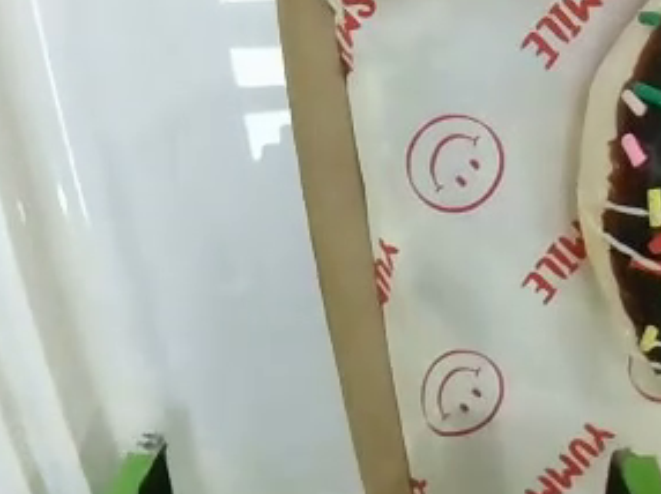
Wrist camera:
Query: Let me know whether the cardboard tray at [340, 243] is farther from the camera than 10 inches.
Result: Nope.
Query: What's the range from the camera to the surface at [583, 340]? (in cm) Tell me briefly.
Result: The surface at [583, 340] lies at roughly 16.3 centimeters from the camera.
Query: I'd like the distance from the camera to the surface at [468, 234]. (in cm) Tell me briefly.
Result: Along the camera's viewing axis, the surface at [468, 234] is 15.6 centimeters out.
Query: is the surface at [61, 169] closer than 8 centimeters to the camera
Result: Nope.
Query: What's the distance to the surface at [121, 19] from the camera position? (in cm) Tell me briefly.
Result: The camera sees the surface at [121, 19] at a depth of 14.9 centimeters.
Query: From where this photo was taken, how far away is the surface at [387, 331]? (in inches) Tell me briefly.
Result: The surface at [387, 331] lies at roughly 6.3 inches from the camera.
